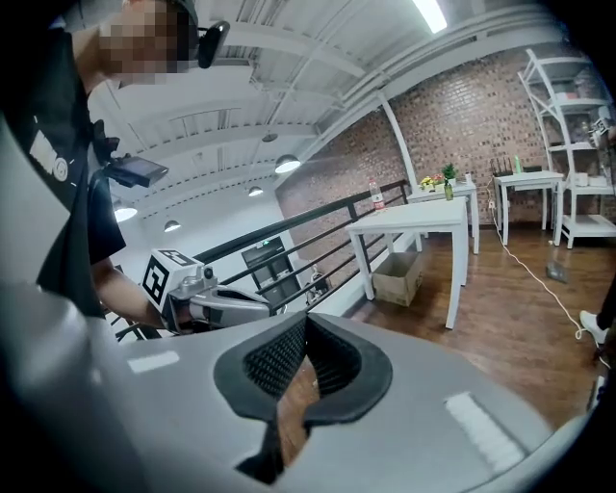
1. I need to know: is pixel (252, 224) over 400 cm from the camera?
Yes.
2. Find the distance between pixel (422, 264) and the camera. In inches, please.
Approximately 55.6 in.
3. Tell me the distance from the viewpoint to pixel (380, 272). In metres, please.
Approximately 1.227 m.
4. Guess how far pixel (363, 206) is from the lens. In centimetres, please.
Approximately 305.6 cm.
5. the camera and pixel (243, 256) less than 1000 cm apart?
Yes.
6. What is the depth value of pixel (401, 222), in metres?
Approximately 0.748 m.
